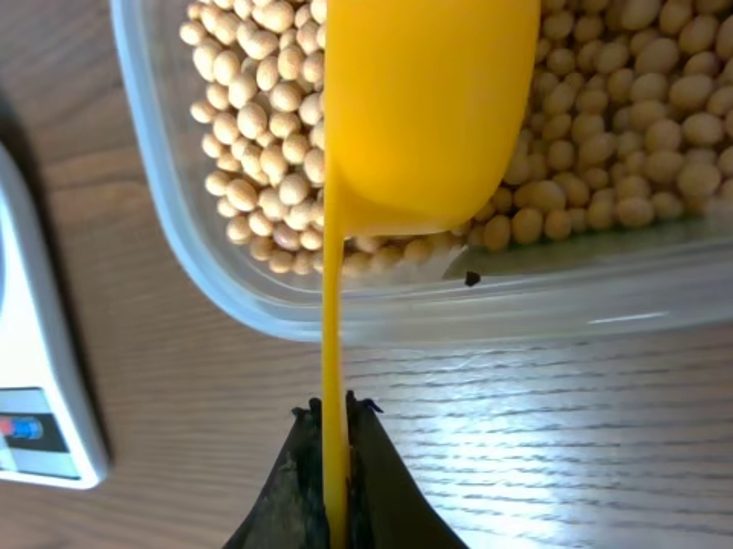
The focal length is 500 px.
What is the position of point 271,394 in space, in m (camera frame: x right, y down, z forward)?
(-0.040, 0.050, 0.205)

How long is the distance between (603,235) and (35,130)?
26.0cm

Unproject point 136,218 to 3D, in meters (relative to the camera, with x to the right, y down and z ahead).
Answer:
(-0.105, -0.025, 0.218)

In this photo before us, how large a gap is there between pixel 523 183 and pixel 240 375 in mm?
146

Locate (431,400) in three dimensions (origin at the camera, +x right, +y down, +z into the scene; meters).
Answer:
(0.022, 0.044, 0.178)

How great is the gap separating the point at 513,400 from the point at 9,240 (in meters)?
0.234

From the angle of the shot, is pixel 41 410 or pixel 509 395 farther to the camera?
pixel 41 410

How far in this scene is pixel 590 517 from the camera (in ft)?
0.537

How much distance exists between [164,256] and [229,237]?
4.50 inches

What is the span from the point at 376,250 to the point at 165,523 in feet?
0.721

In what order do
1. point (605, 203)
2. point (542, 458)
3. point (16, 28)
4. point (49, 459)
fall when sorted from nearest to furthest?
point (605, 203) → point (542, 458) → point (16, 28) → point (49, 459)

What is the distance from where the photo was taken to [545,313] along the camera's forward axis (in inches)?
3.40

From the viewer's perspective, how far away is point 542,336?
90 mm

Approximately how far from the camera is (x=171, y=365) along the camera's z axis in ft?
0.740

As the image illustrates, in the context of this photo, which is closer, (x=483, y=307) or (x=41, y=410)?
(x=483, y=307)

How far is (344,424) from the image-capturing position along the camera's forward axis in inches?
3.15

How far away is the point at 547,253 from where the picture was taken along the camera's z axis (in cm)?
10.2

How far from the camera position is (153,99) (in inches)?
4.42

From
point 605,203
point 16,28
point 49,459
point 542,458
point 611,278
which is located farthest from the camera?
point 49,459

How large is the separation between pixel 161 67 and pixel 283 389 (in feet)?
0.435

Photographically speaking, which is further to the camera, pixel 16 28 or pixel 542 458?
pixel 16 28

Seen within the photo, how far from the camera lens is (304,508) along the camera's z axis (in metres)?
0.060

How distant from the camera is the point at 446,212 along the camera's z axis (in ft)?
0.329
